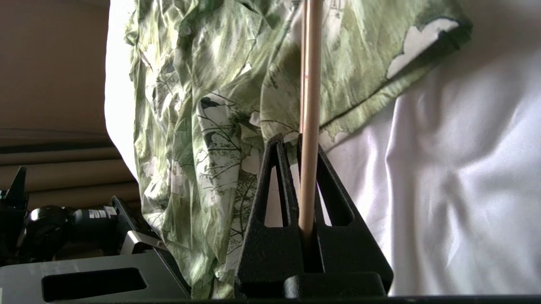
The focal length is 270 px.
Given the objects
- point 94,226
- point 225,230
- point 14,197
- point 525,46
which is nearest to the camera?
point 525,46

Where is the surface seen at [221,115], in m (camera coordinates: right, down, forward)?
(-0.052, -0.038, 0.278)

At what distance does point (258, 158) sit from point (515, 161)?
20.2cm

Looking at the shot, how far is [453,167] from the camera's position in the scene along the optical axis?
0.156m

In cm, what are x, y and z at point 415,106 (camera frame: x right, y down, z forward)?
(8.9, -2.9, 16.8)

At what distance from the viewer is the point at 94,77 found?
1.371 metres

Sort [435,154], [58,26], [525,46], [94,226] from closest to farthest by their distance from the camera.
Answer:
1. [525,46]
2. [435,154]
3. [94,226]
4. [58,26]

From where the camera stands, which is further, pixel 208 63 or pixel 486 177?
pixel 208 63

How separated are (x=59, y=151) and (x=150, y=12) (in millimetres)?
1163

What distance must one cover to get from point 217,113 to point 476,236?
0.754 feet

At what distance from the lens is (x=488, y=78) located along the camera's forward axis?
5.55 inches

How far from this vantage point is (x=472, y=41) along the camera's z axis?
0.144 metres

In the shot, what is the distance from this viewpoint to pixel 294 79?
0.238 meters

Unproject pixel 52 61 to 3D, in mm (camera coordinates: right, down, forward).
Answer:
(-1010, -420, 1235)

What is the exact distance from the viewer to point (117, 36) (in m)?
0.669

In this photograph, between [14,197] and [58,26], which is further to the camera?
[58,26]

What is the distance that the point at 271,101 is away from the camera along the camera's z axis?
240mm

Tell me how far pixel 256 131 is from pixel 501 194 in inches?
7.52

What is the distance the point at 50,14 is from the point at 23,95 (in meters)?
0.378

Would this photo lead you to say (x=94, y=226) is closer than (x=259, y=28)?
No

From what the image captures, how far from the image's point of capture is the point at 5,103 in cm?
117.0

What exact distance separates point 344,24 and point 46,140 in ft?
5.175

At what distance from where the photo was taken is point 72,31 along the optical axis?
1248mm
